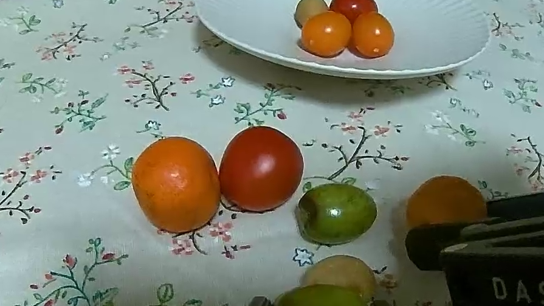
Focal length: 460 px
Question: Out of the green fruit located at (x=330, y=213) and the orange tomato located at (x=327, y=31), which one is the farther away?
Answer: the orange tomato

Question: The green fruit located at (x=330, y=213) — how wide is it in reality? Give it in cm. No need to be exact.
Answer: 4 centimetres

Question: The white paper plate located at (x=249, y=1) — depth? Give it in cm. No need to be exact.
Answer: 32 centimetres

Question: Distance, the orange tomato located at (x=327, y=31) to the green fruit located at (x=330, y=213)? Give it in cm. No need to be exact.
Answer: 16 centimetres

